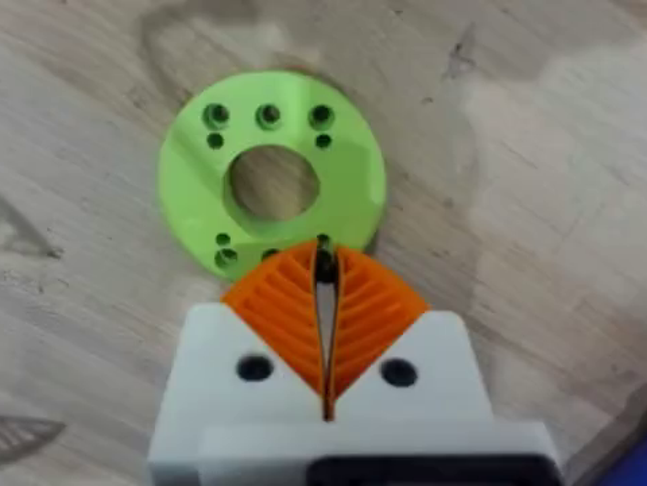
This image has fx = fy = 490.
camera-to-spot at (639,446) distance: 25 cm
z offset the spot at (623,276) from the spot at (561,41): 4 cm
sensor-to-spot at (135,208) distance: 20 cm
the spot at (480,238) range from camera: 21 cm
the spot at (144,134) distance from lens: 19 cm
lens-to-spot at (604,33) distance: 19 cm
